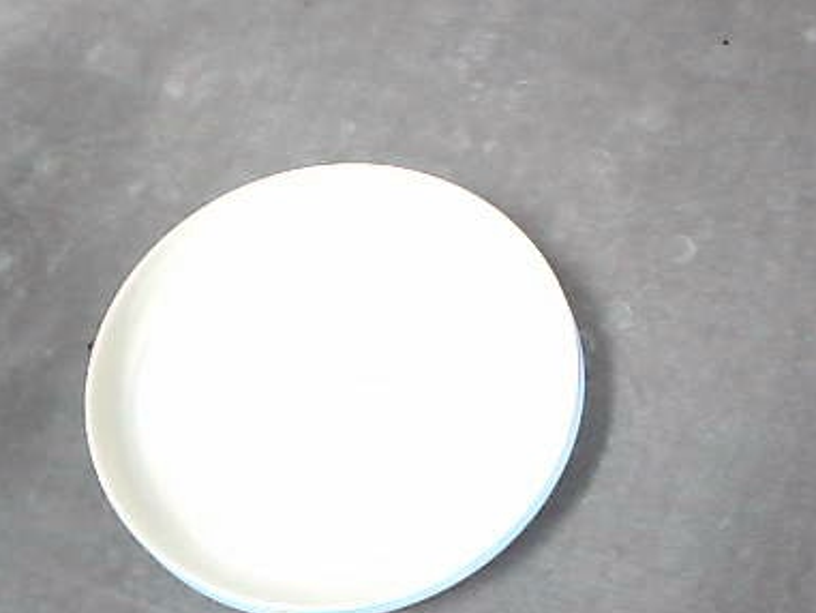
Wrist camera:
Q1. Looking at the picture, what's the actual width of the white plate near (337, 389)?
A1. 203 millimetres.

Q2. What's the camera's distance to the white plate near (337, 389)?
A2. 417 millimetres.

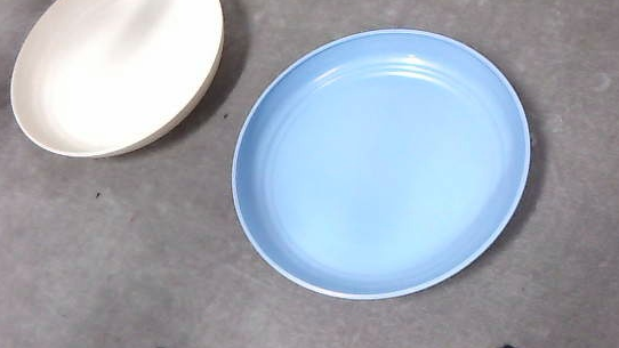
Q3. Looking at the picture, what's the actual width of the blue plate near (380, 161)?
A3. 198 millimetres.

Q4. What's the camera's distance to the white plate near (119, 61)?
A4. 453 millimetres.

